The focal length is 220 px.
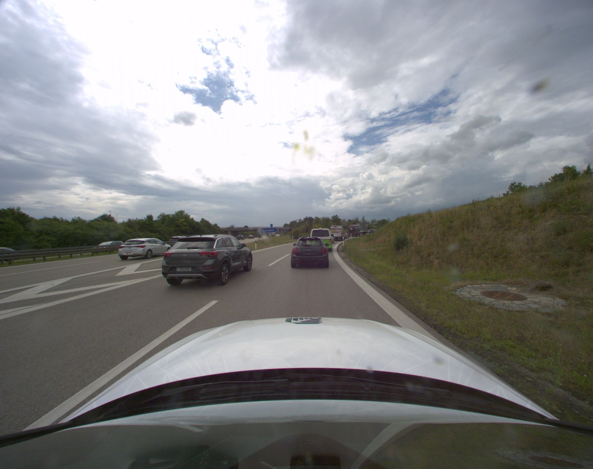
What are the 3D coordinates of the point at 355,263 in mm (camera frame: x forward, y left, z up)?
(11586, -2844, -1571)

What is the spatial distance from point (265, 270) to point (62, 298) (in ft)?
19.5

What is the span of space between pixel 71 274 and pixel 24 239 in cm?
3497

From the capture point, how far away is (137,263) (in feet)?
42.8

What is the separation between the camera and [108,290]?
6.39 meters

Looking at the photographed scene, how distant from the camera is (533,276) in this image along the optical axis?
19.0 feet

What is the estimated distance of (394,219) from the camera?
32.5 metres

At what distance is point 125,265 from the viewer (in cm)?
1202

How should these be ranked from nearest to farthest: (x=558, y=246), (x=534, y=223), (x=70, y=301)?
(x=70, y=301) < (x=558, y=246) < (x=534, y=223)

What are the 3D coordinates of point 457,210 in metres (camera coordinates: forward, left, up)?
(15.26, -10.80, 1.52)

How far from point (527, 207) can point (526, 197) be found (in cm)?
190

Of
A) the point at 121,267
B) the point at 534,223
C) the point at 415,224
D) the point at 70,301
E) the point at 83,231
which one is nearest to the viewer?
the point at 70,301

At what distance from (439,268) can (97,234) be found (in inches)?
2187

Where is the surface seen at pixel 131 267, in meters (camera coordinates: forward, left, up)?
(11.14, 8.47, -1.70)

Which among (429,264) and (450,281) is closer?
(450,281)

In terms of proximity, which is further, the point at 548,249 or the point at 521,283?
the point at 548,249

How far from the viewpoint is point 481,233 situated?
33.2 ft

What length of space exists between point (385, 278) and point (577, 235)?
5175 mm

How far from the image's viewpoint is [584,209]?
7.26 m

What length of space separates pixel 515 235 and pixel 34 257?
27071 mm

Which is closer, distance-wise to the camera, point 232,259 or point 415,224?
point 232,259

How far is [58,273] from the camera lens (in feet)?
31.6

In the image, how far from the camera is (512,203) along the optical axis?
1047cm
